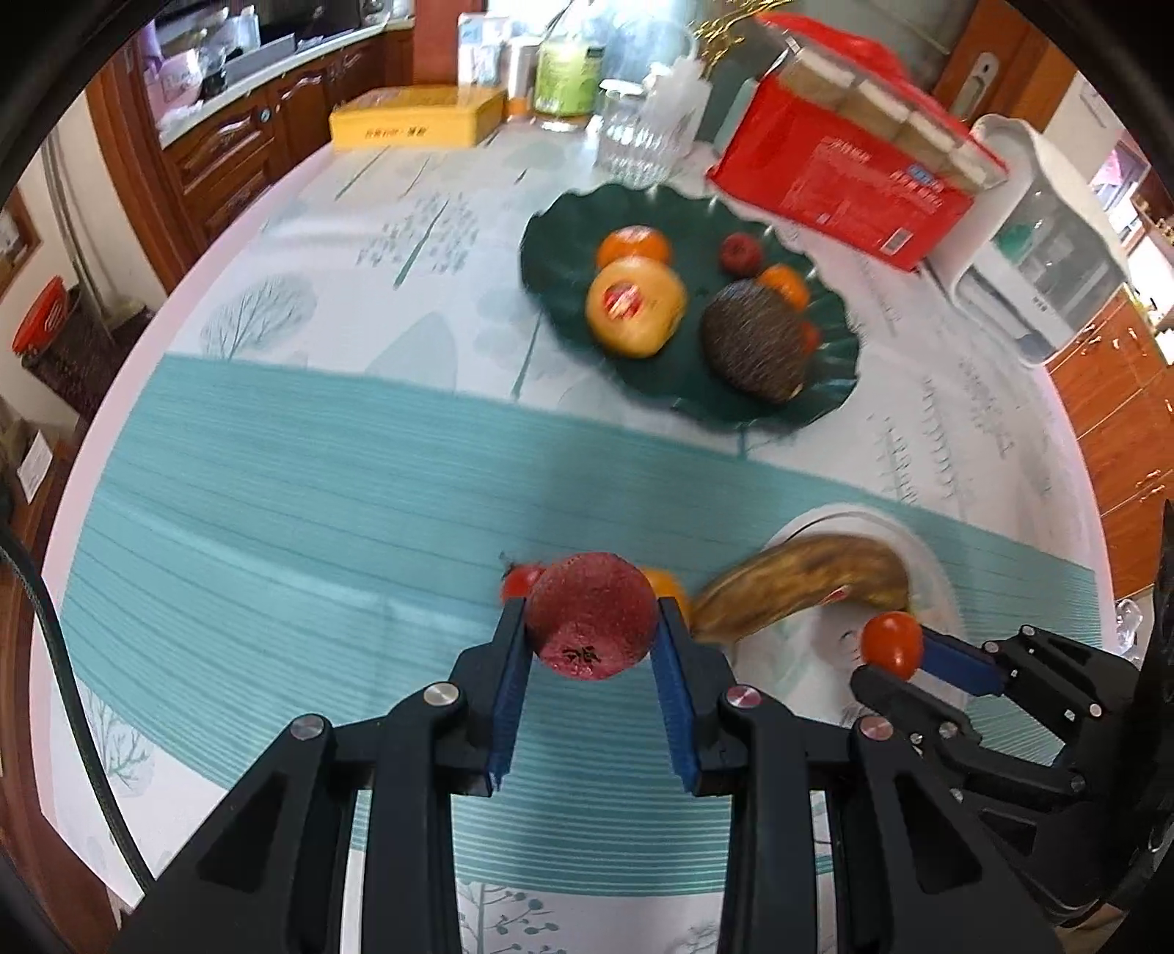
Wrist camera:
If the red tomato at (890,637) slides right in the image, does the sideways gap between it and the dark red fruit at (593,607) get smaller?
(A) no (B) yes
A
To widen the gap between the dark red fruit at (593,607) and the red tomato at (890,637) by nudging only the red tomato at (890,637), which side of the red tomato at (890,637) do you touch, left or right, in the camera's view?
(A) left (B) right
A
